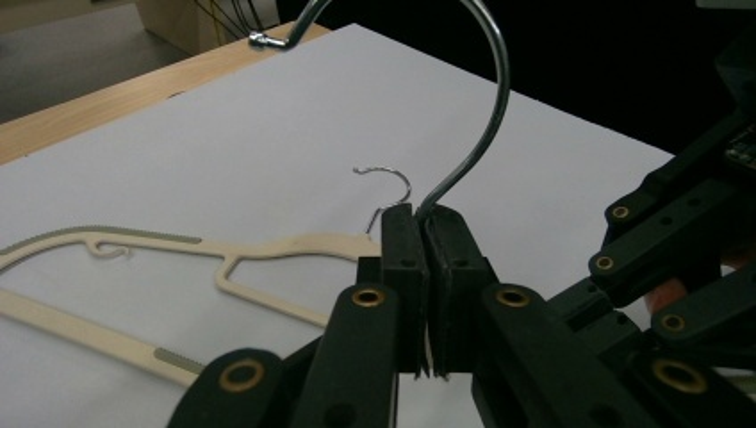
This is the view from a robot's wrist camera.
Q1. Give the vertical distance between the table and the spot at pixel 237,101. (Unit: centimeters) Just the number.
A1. 0.0

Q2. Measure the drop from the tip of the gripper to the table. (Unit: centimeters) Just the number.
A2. 12.9

